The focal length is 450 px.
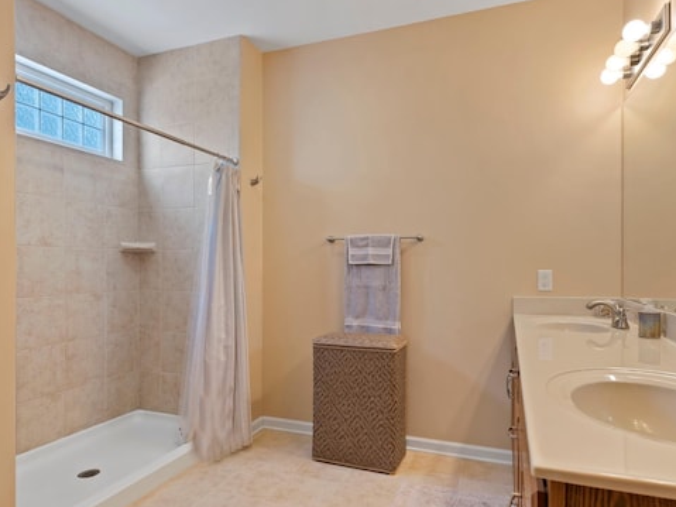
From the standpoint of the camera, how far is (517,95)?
2.63 metres

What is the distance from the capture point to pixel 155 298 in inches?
126

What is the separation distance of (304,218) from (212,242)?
27.5 inches

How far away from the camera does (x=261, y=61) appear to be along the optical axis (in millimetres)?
3199

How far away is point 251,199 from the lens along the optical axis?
308 centimetres

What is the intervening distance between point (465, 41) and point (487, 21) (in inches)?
6.2

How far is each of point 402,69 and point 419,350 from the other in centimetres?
177

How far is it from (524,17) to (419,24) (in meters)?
0.60

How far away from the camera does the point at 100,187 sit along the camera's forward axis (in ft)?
9.65

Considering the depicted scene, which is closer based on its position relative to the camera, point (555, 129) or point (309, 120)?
point (555, 129)

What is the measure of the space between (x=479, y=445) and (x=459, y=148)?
177cm

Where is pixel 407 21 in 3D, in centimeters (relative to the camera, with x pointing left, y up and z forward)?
(-42, 143, 281)

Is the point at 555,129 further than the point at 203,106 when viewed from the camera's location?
No

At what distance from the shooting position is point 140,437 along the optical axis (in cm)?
294

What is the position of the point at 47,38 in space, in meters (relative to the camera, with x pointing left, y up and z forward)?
(1.69, 1.25, 2.55)

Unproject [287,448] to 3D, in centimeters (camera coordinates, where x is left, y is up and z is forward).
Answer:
(32, -122, 281)

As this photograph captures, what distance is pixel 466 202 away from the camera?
2.72m

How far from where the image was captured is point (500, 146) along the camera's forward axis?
2658 millimetres

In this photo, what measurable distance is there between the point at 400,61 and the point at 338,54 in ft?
1.42

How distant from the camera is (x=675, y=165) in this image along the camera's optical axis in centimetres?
176

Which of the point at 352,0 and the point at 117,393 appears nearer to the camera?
the point at 352,0
